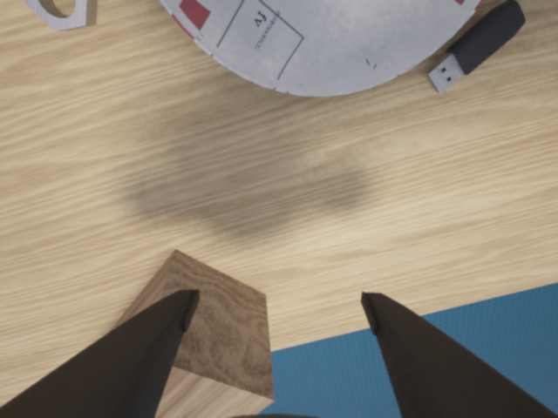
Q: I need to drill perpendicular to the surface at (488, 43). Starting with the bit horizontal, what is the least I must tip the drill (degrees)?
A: 90
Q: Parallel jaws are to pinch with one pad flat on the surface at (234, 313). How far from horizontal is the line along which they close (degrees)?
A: 0
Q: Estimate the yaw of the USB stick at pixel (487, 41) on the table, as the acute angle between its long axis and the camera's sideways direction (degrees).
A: 44
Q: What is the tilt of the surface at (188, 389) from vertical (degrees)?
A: 90
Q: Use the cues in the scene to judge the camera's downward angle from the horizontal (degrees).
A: 58
